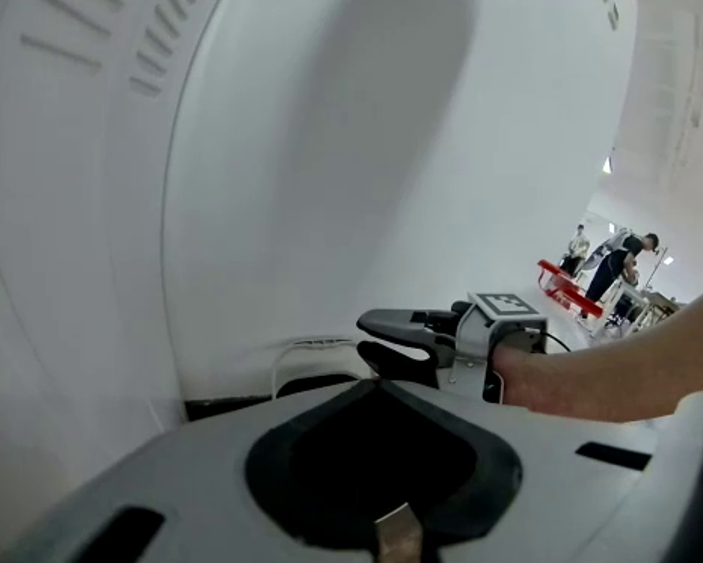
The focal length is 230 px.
I want to know how far the spot at 291,234 is from the camera. Measure in centimeters. A rough figure will do. -> ~27 centimetres
The spot at 503,123 is how far from the camera, in centimeters? A rough figure will do. -> ~29 centimetres
What's the front-to-back distance from the spot at 509,364 to the spot at 399,231, relative to the camera, in centimeters? A rough figure will do. -> ~17 centimetres
Which one's further back, the spot at 240,352 or the spot at 222,267? -> the spot at 240,352
what is distance of the spot at 427,350 to the camera
Measure in centimeters. A rough figure will do. -> ~21 centimetres
